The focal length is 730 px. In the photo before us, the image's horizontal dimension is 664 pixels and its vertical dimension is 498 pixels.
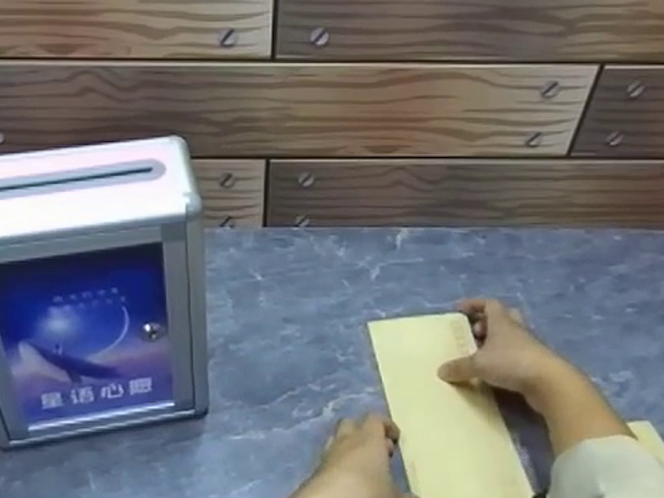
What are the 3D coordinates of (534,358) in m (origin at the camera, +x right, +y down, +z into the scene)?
(0.179, 0.097, 0.685)

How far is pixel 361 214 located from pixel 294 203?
8.5 cm

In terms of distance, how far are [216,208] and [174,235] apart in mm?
351

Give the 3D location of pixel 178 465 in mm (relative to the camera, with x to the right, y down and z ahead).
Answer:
(-141, 197, 665)

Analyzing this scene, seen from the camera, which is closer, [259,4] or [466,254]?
[259,4]

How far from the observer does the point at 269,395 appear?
73.2 centimetres

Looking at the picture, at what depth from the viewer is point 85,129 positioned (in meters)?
0.78

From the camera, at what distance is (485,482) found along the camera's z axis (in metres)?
0.69

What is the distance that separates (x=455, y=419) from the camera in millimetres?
737

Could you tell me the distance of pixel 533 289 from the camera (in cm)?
88.1

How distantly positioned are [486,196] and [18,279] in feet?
1.92

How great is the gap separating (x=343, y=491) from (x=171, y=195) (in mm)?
256

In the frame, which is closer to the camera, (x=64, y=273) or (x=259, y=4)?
(x=64, y=273)

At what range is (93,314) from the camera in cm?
56.9

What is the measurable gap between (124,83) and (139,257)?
0.28 metres

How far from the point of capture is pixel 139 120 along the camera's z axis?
78.4 centimetres

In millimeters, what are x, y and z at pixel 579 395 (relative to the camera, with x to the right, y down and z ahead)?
(204, 121, 645)

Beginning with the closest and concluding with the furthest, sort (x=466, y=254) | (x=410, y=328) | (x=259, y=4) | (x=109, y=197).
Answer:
(x=109, y=197), (x=259, y=4), (x=410, y=328), (x=466, y=254)

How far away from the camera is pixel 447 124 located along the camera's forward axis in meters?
0.83

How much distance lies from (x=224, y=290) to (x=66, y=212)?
33.8cm

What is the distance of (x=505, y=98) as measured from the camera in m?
0.82

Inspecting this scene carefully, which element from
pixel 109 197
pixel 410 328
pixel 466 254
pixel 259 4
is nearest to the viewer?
pixel 109 197
